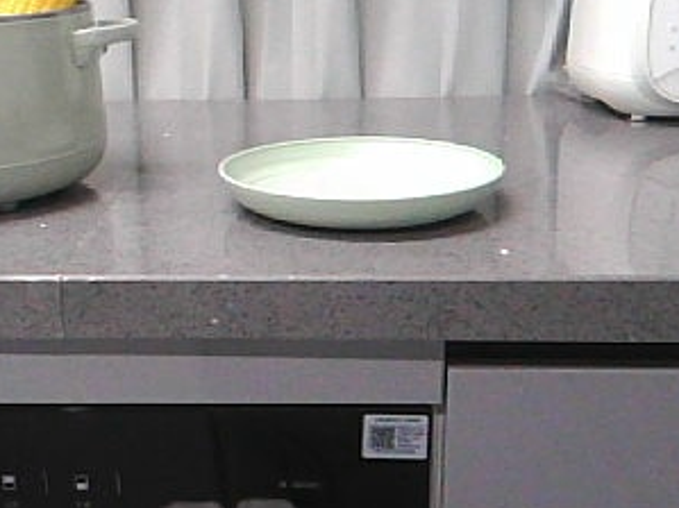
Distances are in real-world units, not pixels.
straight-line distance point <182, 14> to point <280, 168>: 459 mm.
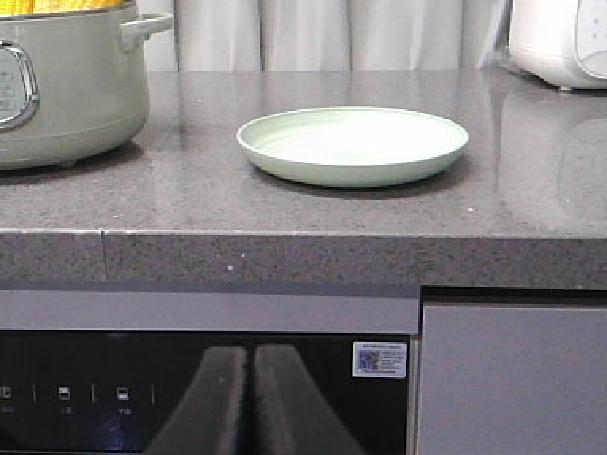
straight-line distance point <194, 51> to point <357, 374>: 685 mm.
